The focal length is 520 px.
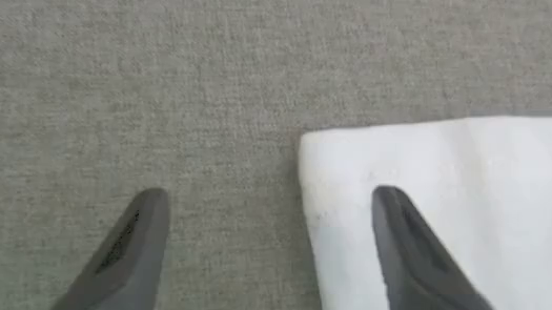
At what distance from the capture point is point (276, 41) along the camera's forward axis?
0.14m

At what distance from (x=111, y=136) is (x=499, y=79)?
0.359 ft

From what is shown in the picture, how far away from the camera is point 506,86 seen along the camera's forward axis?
153mm

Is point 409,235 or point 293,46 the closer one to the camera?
point 409,235

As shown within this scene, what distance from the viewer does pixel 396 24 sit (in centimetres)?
15.0

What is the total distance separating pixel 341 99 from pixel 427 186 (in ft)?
0.11

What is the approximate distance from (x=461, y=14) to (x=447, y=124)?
0.121 ft

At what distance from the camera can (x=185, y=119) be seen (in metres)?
0.13

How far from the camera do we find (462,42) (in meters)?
0.15

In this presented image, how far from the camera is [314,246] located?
12.7 cm

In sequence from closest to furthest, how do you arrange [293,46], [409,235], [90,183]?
1. [409,235]
2. [90,183]
3. [293,46]

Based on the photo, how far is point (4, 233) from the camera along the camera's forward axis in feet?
0.36

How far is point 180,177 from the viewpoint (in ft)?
0.40

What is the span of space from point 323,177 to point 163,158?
40 millimetres

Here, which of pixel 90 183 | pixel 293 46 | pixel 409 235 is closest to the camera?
pixel 409 235

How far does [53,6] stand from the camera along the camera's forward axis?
4.91 inches

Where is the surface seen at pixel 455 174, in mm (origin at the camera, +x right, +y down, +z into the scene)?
(47, 5, 141)

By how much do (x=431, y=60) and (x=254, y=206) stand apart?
67 millimetres

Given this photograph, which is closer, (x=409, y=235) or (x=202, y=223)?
(x=409, y=235)

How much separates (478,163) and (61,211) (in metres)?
0.11

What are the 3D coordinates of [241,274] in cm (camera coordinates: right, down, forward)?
(-0.8, 2.8, 12.1)

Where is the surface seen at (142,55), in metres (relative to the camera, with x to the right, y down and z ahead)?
(-0.033, -0.025, 0.127)

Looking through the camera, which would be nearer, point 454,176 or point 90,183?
point 90,183
